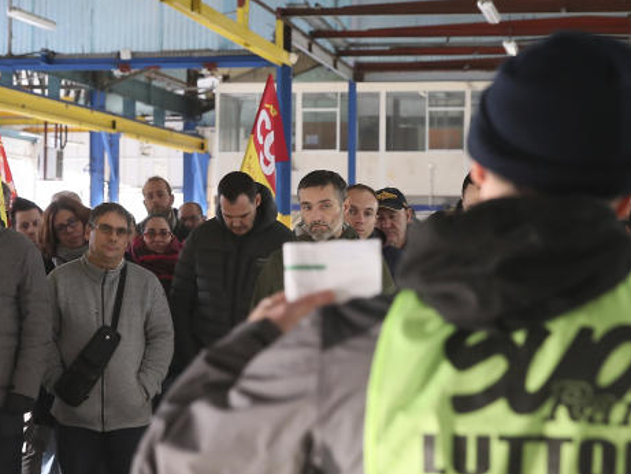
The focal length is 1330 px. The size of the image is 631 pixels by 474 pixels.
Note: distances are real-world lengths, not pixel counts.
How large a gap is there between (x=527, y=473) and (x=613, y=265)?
0.22m

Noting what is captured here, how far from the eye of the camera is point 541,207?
1.33 metres

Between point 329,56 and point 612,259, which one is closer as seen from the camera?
point 612,259

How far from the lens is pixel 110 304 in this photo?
563cm

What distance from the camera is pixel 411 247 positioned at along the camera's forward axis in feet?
4.54

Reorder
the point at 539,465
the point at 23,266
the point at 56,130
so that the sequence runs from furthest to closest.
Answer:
the point at 56,130
the point at 23,266
the point at 539,465

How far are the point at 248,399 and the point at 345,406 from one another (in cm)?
11

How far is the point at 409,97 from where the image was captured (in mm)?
27414

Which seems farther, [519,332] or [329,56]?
[329,56]

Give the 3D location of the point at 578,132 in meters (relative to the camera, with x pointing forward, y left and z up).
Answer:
(1.36, -0.27, 0.11)

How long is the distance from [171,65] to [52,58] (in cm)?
173

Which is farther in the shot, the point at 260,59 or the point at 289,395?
the point at 260,59

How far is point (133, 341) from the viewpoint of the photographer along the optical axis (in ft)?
18.5

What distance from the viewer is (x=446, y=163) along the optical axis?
89.2 feet

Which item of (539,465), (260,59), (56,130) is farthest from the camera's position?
(56,130)

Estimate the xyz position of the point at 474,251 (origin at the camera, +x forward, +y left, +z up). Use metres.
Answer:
(1.31, -0.15, -0.01)

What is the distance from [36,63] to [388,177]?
1080 centimetres

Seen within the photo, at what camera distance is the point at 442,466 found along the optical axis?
4.36 ft

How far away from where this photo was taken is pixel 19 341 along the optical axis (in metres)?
5.28

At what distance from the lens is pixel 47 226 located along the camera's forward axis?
7082mm

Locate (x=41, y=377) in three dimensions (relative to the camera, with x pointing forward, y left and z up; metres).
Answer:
(5.32, 1.11, -0.57)

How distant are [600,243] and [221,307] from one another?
4.39 m

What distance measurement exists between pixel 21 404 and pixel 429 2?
9117 millimetres
